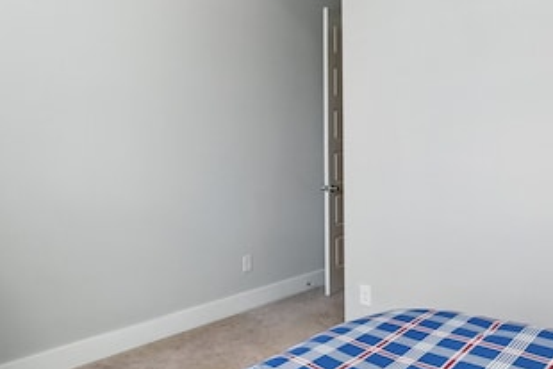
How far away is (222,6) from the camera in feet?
11.7

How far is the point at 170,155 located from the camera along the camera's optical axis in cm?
334

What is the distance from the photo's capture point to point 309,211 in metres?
4.33

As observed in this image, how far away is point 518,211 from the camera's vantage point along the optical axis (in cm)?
239

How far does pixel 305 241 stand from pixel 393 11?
6.77 feet

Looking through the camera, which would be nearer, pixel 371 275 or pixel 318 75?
pixel 371 275

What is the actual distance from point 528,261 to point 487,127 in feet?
1.97

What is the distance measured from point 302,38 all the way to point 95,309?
2.41 meters

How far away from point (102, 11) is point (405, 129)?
69.1 inches

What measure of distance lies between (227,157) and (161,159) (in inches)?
20.4

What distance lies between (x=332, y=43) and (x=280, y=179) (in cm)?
107

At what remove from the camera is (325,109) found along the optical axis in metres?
3.83

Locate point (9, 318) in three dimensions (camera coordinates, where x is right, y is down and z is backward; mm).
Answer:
(-1325, 659, -2742)

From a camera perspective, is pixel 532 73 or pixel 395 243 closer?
pixel 532 73

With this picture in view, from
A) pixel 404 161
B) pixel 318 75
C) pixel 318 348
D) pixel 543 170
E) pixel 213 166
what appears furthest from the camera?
pixel 318 75

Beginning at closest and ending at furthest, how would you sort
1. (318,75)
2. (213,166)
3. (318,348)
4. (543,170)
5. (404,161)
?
(318,348)
(543,170)
(404,161)
(213,166)
(318,75)

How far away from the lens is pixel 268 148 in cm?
393

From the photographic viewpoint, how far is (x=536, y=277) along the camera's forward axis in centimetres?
236

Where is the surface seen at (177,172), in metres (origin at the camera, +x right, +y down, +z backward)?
(-0.62, -0.08, -3.39)

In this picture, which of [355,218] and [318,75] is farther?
[318,75]

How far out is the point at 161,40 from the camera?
323 cm

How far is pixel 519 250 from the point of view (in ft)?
7.87

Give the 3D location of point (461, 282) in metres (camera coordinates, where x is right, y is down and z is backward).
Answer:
(0.86, 0.45, -2.62)
